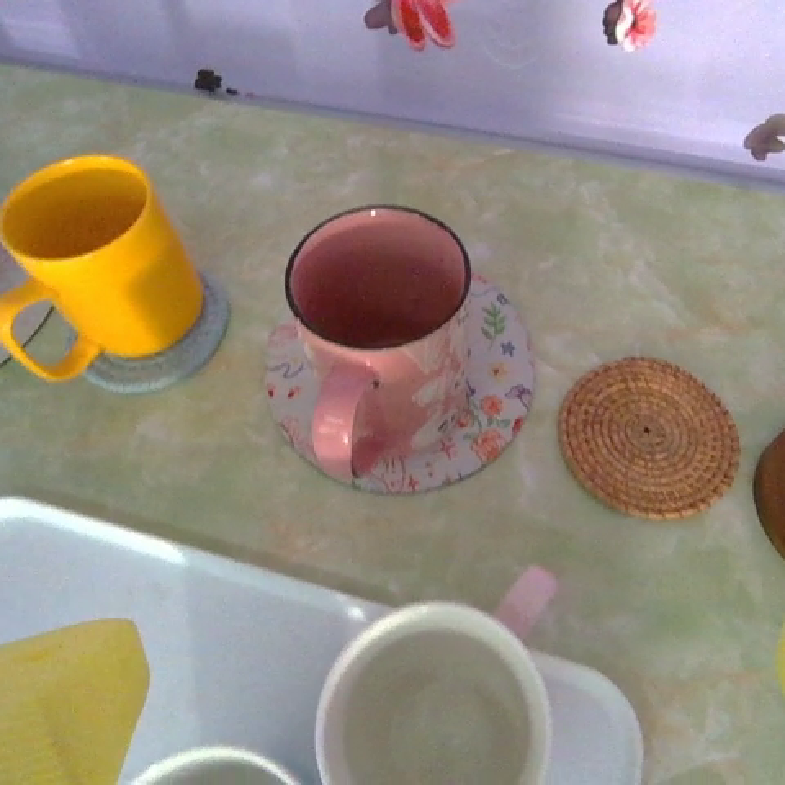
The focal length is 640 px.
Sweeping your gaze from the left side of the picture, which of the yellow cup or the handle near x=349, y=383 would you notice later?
the handle

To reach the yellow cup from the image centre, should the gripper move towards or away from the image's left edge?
towards

